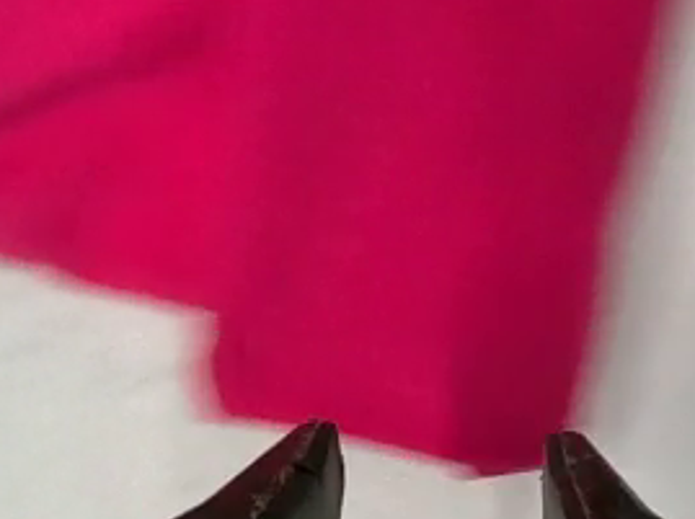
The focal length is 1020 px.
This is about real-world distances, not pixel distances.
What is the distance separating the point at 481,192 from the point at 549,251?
0.02 metres

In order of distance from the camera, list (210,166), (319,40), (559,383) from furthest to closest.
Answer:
(210,166)
(559,383)
(319,40)

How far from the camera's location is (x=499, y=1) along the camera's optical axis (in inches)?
7.45

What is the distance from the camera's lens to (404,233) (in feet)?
0.67

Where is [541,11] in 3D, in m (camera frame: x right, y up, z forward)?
(0.037, 0.046, 0.192)

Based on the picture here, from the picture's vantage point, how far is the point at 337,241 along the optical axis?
0.21m

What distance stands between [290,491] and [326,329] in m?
0.10

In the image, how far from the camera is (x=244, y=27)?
0.20 meters

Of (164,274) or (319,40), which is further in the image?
(164,274)

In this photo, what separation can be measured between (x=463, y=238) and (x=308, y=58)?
0.05 meters

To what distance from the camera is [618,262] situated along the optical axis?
0.23m

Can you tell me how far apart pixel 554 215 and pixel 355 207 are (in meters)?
0.04

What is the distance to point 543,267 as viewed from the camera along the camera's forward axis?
0.21m

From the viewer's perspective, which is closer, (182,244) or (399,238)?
(399,238)

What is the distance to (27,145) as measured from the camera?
0.26m

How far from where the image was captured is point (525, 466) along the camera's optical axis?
225 mm

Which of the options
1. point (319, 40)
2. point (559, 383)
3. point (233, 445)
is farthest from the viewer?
point (233, 445)

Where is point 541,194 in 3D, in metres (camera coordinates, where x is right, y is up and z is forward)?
(0.039, 0.013, 0.204)

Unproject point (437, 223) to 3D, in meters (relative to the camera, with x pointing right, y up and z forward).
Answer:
(0.018, 0.007, 0.203)

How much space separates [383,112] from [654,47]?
59mm

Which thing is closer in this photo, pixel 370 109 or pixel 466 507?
pixel 370 109

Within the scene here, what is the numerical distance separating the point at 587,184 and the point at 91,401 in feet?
0.49

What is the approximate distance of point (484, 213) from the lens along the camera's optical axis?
202mm
